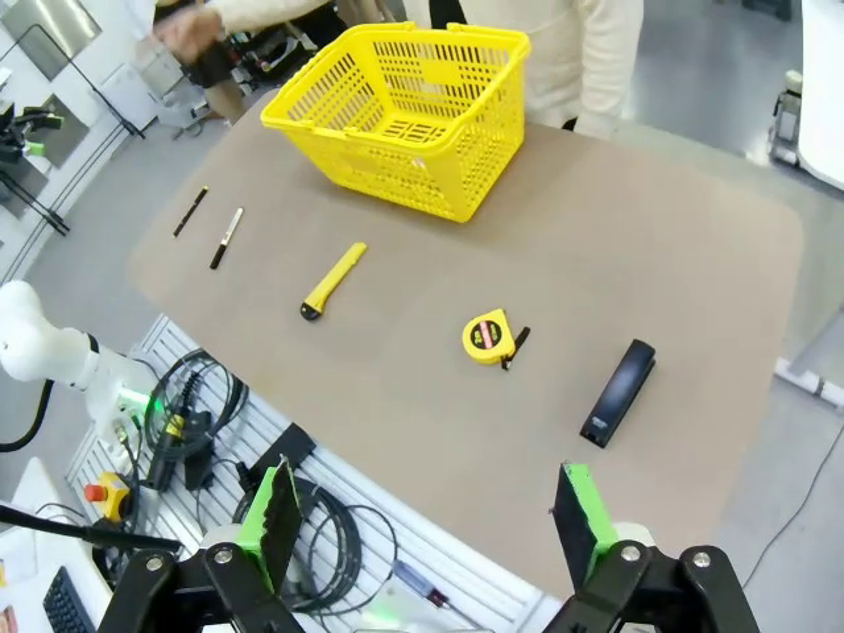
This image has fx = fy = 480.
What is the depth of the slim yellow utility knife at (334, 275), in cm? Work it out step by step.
Real span ~ 14.5 cm
Endpoints: (305, 318), (357, 242)
Span in pixels = sqrt((357 - 305)**2 + (318 - 242)**2) = 92 px
Distance = focal length * real span / span in pixels = 480 * 14.5 / 92 = 75.7 cm
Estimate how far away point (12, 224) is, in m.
2.83
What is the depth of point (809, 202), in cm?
127.4
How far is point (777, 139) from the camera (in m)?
1.36
